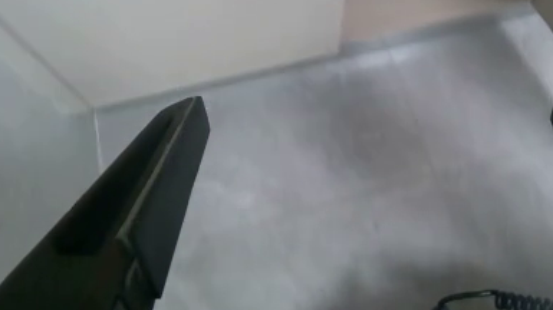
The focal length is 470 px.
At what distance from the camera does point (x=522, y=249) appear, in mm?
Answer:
Roughly 753 millimetres.
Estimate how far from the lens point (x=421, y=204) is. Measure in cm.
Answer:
78.9 centimetres or so.
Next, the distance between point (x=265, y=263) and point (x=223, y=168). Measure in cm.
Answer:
Straight line: 17.5 centimetres.
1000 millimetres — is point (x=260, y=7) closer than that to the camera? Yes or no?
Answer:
yes
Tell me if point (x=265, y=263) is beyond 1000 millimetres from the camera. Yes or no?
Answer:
no
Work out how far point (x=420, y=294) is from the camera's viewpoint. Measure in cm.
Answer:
It's 74.0 centimetres away.
